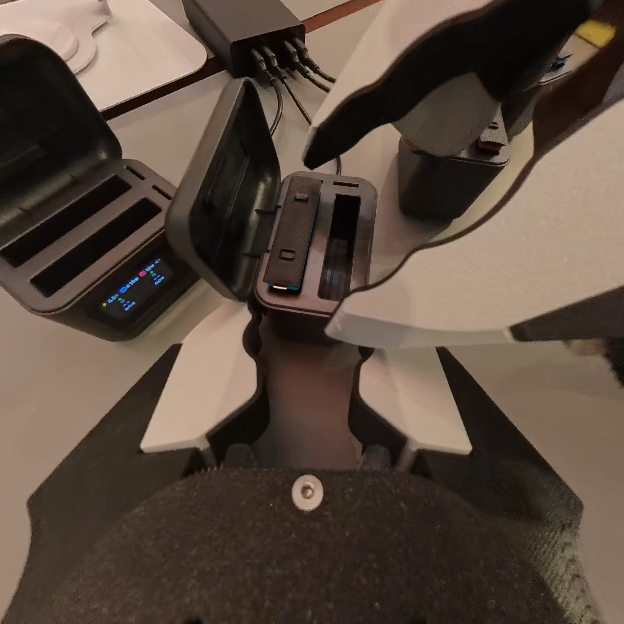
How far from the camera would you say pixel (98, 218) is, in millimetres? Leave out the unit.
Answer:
113
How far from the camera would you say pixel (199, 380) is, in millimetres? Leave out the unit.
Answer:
76
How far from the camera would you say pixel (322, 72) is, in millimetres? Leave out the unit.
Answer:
218
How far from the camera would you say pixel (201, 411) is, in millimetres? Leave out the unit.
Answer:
67
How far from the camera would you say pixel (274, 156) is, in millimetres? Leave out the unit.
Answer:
126
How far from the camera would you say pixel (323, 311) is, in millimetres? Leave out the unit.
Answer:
104
